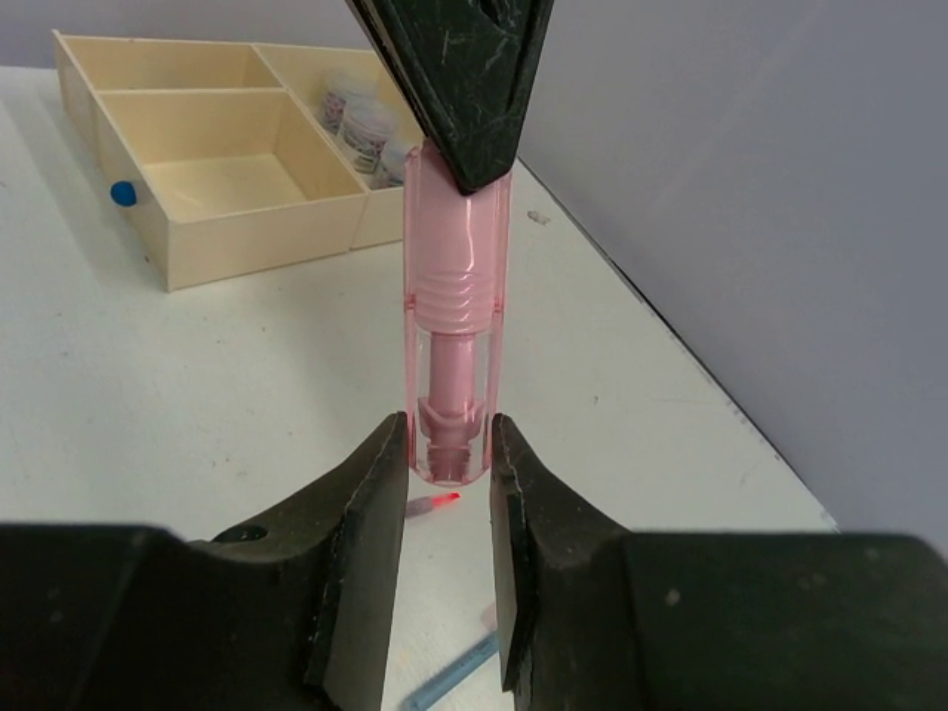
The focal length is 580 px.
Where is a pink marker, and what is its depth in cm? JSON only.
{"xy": [455, 233], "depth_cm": 13.9}
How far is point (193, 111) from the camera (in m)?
0.498
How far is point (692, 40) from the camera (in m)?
0.613
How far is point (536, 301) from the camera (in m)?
0.619
